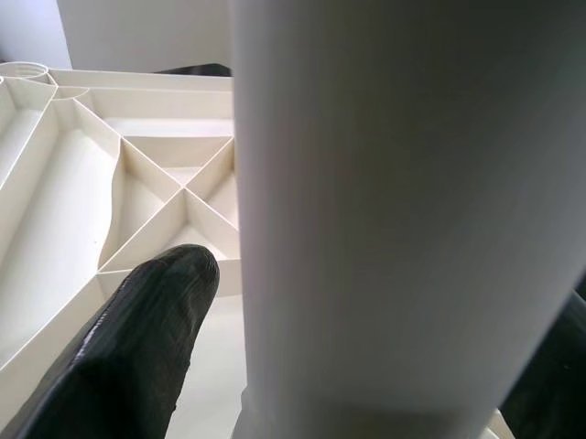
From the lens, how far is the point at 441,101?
0.042 m

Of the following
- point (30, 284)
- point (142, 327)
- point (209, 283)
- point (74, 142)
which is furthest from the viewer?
point (74, 142)

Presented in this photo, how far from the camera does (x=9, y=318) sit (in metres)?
0.173

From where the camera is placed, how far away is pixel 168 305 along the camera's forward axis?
0.069 meters

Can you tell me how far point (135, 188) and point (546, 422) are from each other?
0.278m

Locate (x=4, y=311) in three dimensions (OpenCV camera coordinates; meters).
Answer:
(-0.139, 0.047, 0.176)

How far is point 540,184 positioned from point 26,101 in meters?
0.425

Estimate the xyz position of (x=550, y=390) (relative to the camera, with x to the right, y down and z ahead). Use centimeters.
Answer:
(4.6, 3.1, 6.5)

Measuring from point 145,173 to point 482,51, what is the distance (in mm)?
287

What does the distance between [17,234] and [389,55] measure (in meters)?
0.255

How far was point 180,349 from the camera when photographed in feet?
0.232

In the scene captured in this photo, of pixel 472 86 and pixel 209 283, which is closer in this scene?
pixel 472 86

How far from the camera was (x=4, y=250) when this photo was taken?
0.209 meters

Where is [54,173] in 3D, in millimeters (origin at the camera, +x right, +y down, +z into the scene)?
(-182, -31, 280)

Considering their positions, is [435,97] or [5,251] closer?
[435,97]

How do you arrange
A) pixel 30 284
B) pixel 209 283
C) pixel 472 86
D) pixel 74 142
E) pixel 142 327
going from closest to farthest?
pixel 472 86, pixel 142 327, pixel 209 283, pixel 30 284, pixel 74 142

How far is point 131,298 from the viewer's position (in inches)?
2.60

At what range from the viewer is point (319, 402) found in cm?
7.0

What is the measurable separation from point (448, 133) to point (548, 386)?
0.054m

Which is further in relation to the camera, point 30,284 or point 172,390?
point 30,284

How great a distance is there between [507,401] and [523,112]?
0.059 meters

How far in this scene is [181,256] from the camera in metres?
0.084

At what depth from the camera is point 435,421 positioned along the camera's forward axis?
6.8cm
